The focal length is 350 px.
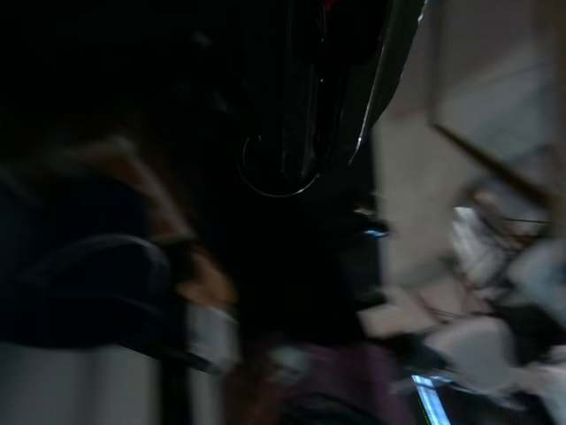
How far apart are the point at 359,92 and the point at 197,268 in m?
1.072

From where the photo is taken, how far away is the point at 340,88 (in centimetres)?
7.1

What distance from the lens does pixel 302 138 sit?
0.083 metres

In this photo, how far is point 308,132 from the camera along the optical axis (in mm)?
82

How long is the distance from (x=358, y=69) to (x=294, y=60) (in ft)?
0.040

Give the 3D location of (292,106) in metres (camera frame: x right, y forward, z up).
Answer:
(0.002, 0.077, 0.024)

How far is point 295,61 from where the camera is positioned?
0.067 m

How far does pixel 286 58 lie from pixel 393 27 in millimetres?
20

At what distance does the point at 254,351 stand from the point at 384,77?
0.860m

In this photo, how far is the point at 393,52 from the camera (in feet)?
0.203

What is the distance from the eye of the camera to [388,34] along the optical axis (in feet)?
0.197

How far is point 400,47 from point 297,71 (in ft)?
0.064

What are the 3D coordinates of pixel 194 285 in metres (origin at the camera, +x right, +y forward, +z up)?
(-0.257, 1.014, -0.194)

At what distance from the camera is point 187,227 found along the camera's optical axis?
41.09 inches

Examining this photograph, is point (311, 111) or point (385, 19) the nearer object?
point (385, 19)

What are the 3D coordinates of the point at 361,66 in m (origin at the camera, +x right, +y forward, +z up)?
(0.015, 0.066, 0.029)

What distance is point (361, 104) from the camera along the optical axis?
0.229ft

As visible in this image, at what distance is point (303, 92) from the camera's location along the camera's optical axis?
0.242 ft
